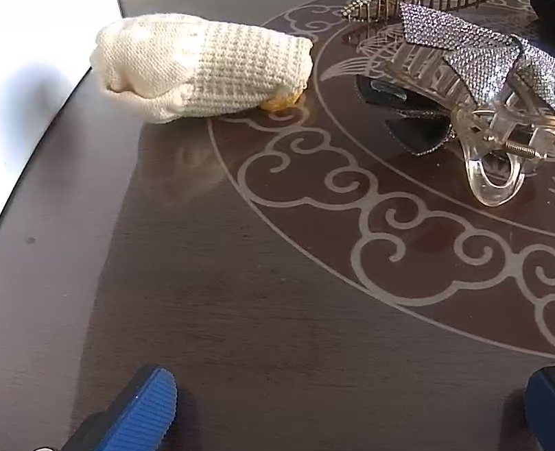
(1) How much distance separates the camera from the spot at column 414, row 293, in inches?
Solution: 5 in
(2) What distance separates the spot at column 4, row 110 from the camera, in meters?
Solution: 0.18 m
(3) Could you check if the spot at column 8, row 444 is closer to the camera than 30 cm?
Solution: Yes
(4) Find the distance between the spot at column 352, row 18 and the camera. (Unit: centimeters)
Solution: 25 cm
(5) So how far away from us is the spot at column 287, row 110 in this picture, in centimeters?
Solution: 20 cm
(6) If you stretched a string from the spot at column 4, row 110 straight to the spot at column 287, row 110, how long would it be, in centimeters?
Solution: 15 cm
